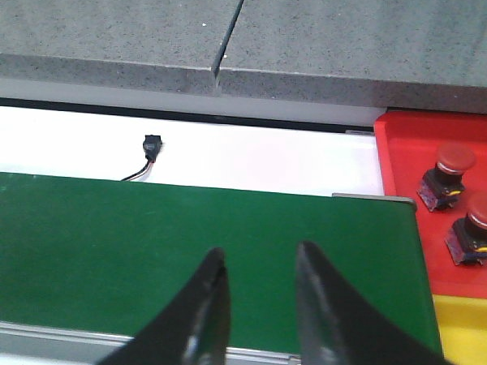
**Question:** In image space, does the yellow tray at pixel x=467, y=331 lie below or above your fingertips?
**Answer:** below

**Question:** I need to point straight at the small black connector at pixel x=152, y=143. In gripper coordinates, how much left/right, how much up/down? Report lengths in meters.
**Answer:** left 0.143 meters, down 0.084 meters

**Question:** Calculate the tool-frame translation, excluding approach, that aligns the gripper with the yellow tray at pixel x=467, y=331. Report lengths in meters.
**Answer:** right 0.183 meters, down 0.194 meters

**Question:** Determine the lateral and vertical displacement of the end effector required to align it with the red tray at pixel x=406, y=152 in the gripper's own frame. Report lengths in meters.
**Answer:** right 0.187 meters, down 0.094 meters

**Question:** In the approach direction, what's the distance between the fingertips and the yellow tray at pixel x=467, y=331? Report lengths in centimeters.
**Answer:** 18.9 centimeters

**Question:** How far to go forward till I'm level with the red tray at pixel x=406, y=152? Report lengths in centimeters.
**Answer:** 39.8 centimeters

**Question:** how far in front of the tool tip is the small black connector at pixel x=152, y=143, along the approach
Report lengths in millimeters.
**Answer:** 398 millimeters

